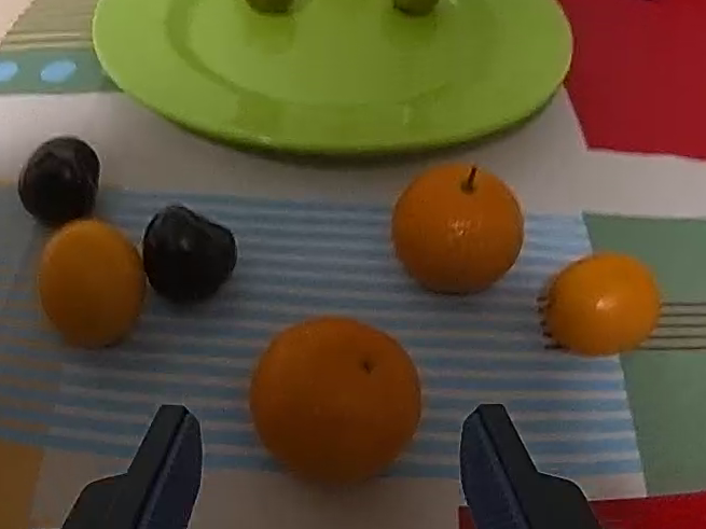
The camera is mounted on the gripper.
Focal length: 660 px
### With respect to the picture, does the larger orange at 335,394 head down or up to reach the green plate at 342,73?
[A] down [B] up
B

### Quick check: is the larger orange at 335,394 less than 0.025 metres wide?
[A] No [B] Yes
A

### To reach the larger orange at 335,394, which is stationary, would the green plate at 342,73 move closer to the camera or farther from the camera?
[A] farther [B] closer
B

